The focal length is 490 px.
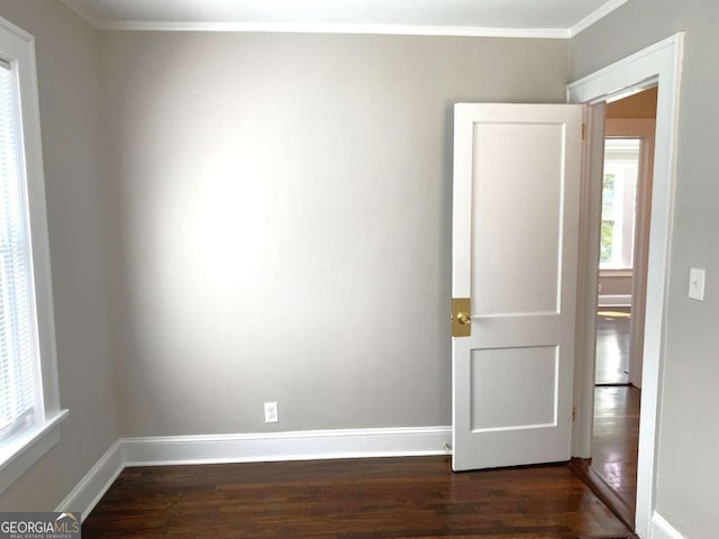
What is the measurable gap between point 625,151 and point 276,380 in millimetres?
7227

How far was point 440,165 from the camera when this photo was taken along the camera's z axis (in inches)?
113

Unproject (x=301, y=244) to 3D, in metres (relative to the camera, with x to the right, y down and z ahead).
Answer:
(-0.34, -0.15, 2.85)

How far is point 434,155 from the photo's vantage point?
2850 mm

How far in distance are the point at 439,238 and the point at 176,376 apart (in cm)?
176

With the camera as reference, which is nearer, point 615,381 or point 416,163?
point 416,163

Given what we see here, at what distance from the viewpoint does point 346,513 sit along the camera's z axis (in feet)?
8.00

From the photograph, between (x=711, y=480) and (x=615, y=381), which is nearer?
(x=711, y=480)

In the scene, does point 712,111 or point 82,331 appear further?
point 82,331

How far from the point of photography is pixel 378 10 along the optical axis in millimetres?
2520

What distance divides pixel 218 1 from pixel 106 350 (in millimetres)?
1943

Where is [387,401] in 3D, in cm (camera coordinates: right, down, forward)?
(17, 81, 300)

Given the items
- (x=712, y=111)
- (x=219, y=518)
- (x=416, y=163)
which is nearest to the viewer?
(x=712, y=111)

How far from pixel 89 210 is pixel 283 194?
3.31 feet

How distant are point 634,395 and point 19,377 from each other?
417 centimetres

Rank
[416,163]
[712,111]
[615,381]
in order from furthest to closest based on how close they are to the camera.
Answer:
[615,381]
[416,163]
[712,111]

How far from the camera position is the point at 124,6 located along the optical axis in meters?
2.45

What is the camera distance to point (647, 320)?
2.17m

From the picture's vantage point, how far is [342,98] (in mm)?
2771

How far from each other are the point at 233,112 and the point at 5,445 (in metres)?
1.88

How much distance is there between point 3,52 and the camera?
1.82 m

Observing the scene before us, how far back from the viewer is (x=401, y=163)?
284cm

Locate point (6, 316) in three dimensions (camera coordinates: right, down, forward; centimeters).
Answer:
(-135, 18, 188)
